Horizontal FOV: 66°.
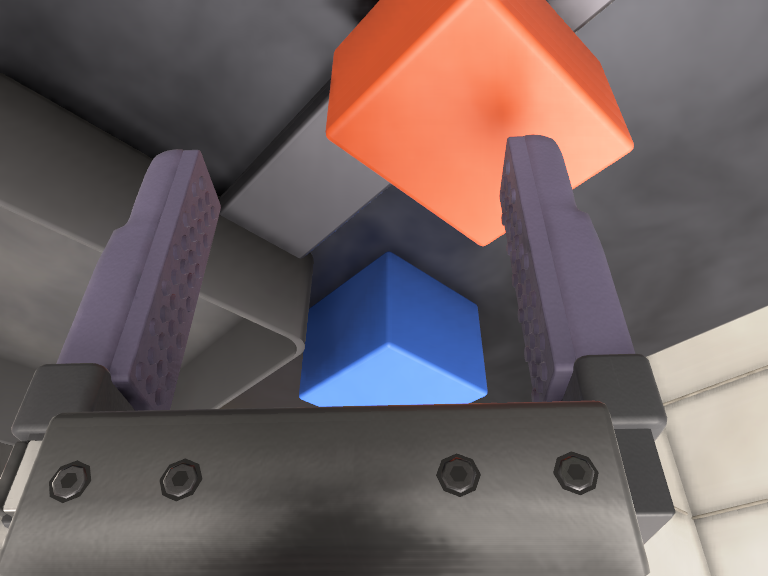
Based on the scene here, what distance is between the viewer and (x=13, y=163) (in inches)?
6.92

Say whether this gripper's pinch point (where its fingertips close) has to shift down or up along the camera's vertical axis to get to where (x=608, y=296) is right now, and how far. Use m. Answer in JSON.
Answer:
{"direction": "down", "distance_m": 0.026}

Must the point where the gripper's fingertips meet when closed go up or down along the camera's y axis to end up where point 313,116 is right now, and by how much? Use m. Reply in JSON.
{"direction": "up", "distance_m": 0.030}

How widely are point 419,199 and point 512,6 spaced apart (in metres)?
0.053

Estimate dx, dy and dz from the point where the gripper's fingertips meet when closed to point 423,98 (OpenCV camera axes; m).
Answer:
(0.015, -0.018, 0.006)

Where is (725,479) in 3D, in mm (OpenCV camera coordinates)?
(829, 465, 1429)

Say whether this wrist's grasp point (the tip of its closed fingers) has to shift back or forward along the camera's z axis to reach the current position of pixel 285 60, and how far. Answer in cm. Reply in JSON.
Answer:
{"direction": "forward", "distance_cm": 6.0}

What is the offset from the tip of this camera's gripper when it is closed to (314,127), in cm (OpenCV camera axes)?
(-1.7, -2.8, 6.5)

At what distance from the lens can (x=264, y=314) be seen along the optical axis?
0.709 ft

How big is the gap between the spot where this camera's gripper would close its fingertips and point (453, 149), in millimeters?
30

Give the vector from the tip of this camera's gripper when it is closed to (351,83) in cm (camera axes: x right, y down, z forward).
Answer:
(-0.2, -2.5, 1.6)

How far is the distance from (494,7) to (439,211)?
5.7cm

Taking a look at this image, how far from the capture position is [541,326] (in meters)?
0.094

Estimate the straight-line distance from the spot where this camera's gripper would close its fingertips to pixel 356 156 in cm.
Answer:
2.1

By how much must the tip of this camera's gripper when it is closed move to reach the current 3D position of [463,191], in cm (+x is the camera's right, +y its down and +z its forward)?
(2.7, -0.1, 2.8)

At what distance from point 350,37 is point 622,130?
7.5 cm

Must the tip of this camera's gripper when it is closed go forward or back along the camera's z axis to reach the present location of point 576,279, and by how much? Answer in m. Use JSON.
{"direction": "back", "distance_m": 0.033}

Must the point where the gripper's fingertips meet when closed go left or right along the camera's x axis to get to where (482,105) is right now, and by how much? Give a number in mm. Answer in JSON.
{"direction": "right", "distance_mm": 29}

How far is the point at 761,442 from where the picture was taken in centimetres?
140.5

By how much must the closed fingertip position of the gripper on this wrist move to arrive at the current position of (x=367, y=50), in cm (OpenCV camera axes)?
(0.2, -3.3, 1.7)
